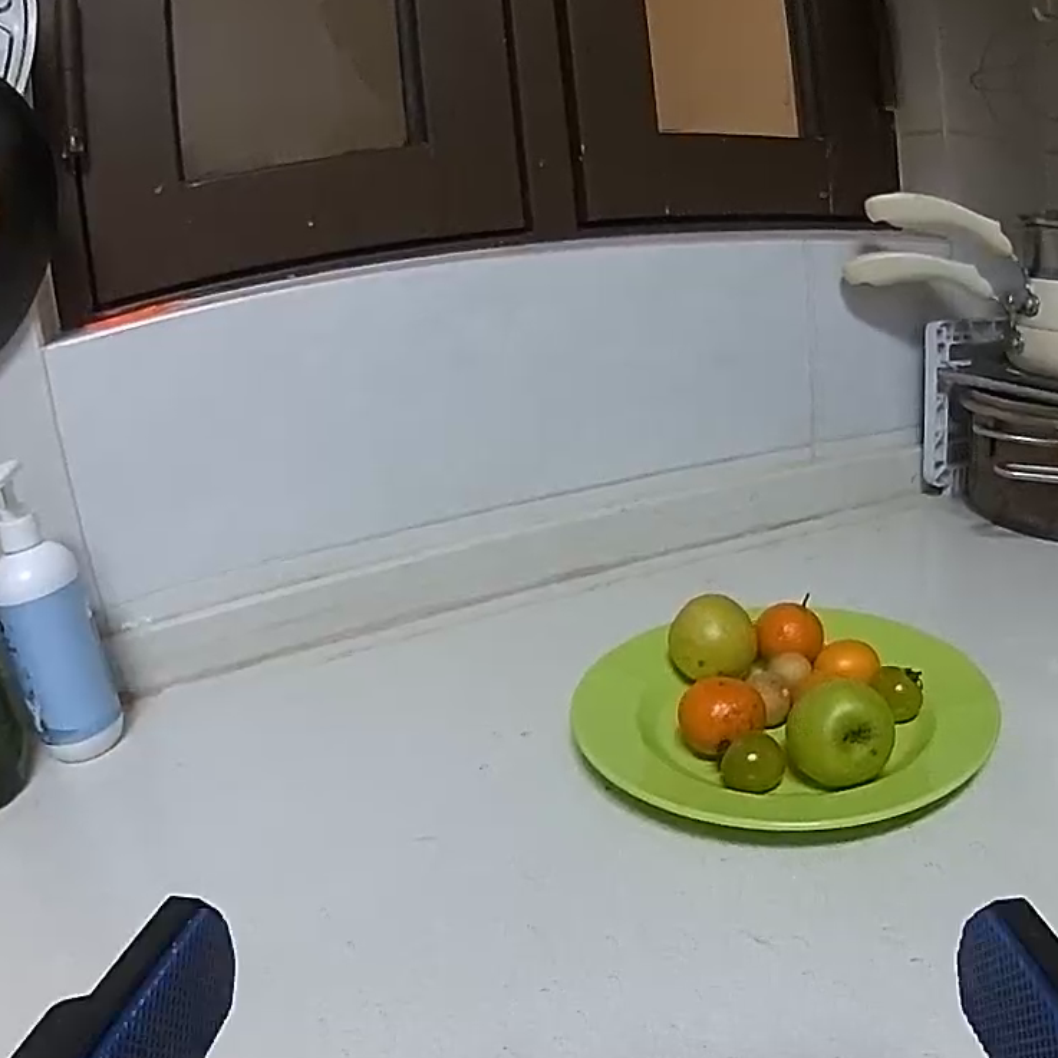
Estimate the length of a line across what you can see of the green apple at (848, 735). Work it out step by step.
Real span: about 5.1 cm
Edges: (785, 735), (896, 735)
Span in pixels = 896 - 785 = 111 px
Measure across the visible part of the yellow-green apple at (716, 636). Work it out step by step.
Real span: about 4.8 cm
Edges: (667, 642), (755, 632)
Span in pixels = sqrt((755 - 667)^2 + (642 - 632)^2) = 89 px
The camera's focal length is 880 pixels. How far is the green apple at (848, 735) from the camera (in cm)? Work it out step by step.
Distance = focal length * real span / span in pixels = 880 * 5.1 / 111 = 40.4 cm
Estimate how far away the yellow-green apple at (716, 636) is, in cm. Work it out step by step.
Distance = focal length * real span / span in pixels = 880 * 4.8 / 89 = 47.5 cm
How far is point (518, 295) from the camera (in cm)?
59.0
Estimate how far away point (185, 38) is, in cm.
47.8
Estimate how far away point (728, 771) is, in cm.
39.4
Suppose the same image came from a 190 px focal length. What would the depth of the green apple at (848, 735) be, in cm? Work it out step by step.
Distance = focal length * real span / span in pixels = 190 * 5.1 / 111 = 8.7 cm
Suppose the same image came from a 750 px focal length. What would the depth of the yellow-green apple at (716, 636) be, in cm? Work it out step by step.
Distance = focal length * real span / span in pixels = 750 * 4.8 / 89 = 40.4 cm
